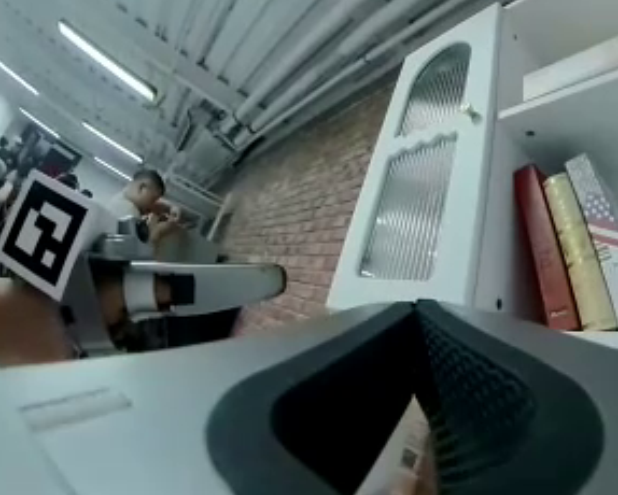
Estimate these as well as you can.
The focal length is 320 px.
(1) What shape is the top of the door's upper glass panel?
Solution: The top of the upper glass panel is a rounded arch.
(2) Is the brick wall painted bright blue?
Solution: No, it's reddish-brown.
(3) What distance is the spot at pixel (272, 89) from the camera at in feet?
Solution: about 7 ft
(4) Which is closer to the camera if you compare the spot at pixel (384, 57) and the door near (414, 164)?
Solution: the door near (414, 164)
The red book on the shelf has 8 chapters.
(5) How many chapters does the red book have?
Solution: 8 chapters
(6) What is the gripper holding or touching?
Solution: A thin, pale object with printing on it.
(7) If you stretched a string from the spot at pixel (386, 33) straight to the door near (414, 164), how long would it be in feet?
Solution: about 4 ft
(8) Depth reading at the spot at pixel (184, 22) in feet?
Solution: about 8 ft
